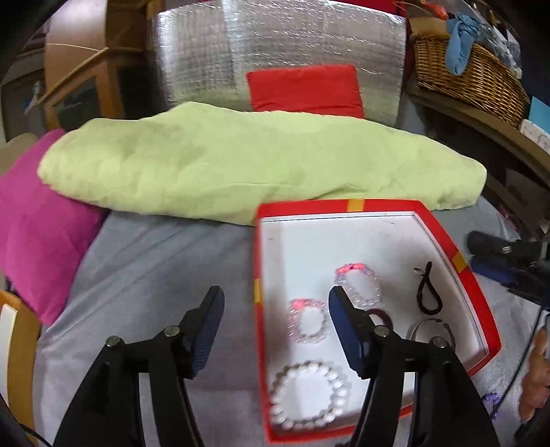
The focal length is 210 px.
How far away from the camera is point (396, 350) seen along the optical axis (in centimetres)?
6.0

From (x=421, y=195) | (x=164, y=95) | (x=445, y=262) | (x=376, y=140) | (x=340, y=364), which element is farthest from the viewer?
(x=164, y=95)

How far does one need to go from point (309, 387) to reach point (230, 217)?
0.218m

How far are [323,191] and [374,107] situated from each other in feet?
2.318

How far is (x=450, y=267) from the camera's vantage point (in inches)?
8.43

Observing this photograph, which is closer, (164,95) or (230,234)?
(230,234)

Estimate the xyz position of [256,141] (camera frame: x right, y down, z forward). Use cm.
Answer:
(-2.7, -13.7, 28.2)

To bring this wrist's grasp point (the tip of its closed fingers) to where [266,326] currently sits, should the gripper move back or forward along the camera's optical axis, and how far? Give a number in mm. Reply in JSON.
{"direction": "forward", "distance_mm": 58}

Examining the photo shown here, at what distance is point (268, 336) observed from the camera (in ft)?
0.595

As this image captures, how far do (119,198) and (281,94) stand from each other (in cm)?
63.3

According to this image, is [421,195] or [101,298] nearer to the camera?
[101,298]

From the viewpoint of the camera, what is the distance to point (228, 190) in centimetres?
24.5

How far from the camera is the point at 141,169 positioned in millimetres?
216

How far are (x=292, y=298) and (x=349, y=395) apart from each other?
0.374 ft

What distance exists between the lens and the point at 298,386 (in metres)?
0.147

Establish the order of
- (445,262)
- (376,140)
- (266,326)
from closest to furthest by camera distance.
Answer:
(266,326) → (445,262) → (376,140)

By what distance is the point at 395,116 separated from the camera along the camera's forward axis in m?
0.687

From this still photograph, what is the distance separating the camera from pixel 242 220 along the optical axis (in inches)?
10.94

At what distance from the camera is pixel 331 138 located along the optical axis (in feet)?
0.991

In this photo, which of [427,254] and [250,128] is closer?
[427,254]

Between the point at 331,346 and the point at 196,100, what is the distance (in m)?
0.887

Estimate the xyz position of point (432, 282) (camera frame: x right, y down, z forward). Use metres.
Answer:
(0.198, 0.058, 0.205)

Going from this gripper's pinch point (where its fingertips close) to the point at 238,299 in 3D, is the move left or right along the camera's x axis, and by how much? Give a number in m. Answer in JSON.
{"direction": "left", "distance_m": 0.039}

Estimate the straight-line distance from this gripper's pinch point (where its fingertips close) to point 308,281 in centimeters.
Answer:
10.0

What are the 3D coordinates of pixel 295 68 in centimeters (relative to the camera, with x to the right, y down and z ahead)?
(7.5, -61.1, 58.9)

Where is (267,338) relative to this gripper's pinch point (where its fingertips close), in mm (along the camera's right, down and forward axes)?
(-6, 61, 49)
